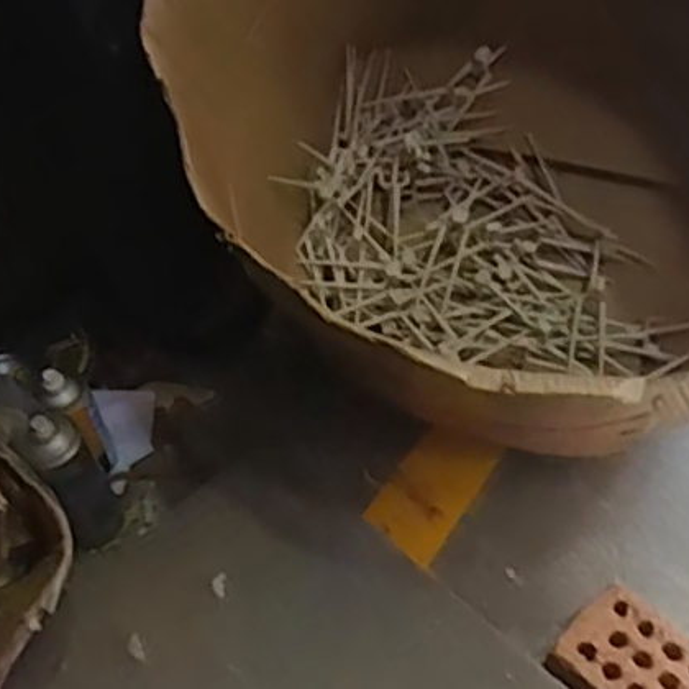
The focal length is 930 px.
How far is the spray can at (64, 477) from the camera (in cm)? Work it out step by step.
Opposite edges: (30, 416), (112, 540)
Physical size ~ 16.2 cm
Size in the image = sqrt((112 - 30)**2 + (540 - 416)**2) = 149 px
Distance from the camera = focal length * physical size / size in the image = 930 * 16.2 / 149 = 101.1 cm
